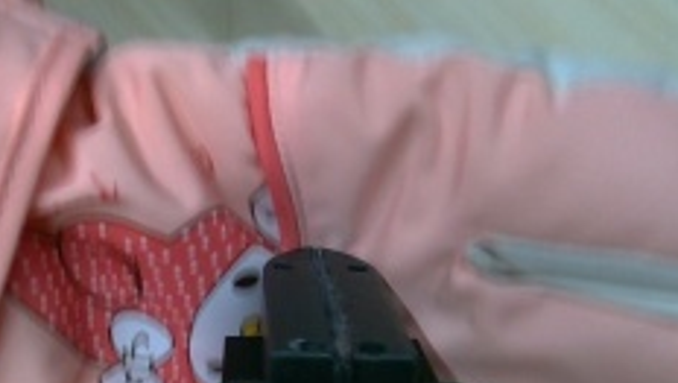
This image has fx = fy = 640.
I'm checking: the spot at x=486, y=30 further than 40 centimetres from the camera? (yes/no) No.
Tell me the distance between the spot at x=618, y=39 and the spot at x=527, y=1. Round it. Around 3 centimetres.
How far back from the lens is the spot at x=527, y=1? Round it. Around 22 centimetres.
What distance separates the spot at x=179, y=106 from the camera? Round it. Around 11 centimetres.
